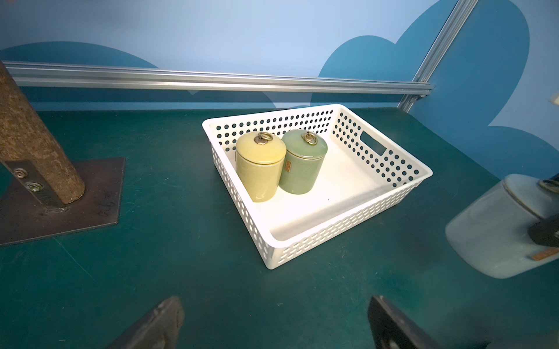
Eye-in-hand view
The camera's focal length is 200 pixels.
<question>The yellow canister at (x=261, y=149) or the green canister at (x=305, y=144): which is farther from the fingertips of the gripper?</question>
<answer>green canister</answer>
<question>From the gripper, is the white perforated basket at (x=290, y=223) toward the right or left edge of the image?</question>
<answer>right</answer>
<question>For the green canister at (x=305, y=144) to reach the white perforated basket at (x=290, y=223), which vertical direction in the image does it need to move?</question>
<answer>down</answer>
